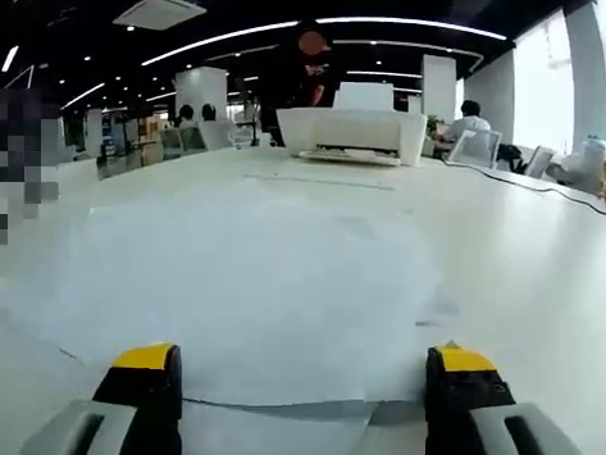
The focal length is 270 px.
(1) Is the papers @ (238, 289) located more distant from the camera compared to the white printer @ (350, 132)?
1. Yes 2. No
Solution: 2
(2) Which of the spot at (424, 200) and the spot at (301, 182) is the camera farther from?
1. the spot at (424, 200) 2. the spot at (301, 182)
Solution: 2
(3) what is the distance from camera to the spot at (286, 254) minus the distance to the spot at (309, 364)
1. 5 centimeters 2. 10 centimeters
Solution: 2
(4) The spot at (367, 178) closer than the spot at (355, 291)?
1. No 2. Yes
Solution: 1
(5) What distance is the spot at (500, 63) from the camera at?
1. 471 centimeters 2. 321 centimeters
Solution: 2
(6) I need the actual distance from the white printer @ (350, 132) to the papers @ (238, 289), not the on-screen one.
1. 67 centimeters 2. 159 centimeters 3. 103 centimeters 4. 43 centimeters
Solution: 1
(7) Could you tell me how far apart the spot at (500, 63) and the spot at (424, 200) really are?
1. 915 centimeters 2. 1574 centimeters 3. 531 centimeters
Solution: 3
